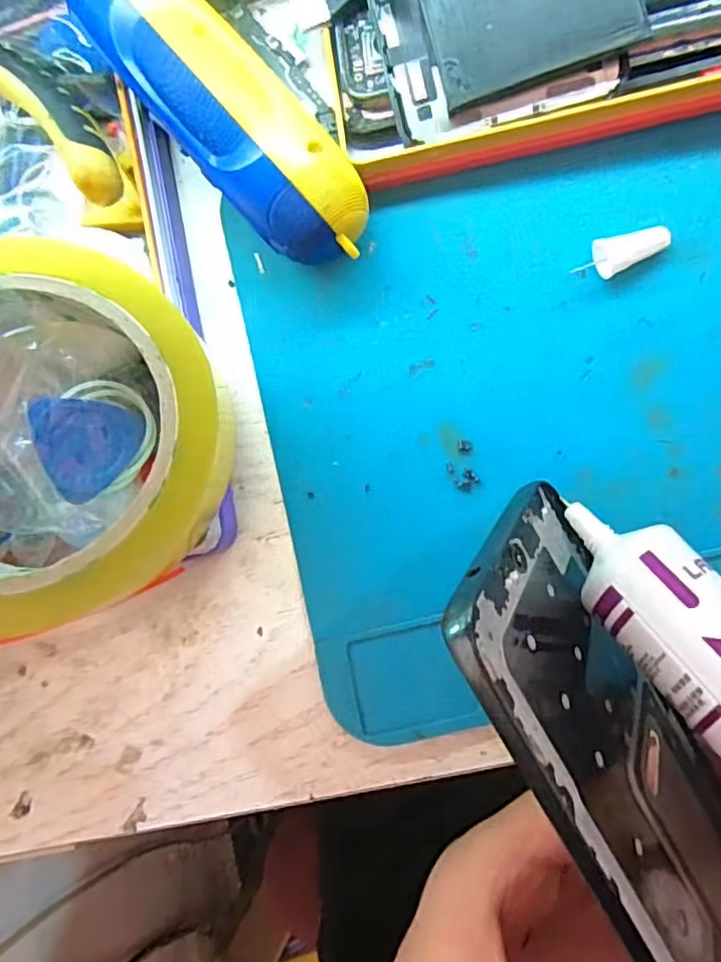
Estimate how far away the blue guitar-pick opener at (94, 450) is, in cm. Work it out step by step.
Endpoints: (28, 429), (147, 429)
Actual size ≈ 3.3 cm
Size in the image = 147 - 28 = 119 px
Focal length ≈ 620 px
Depth = focal length · actual size / size in the image = 620 · 3.3 / 119 = 17.2 cm
